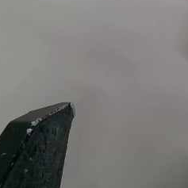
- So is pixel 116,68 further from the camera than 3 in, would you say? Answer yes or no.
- yes
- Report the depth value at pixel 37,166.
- 0.077 m
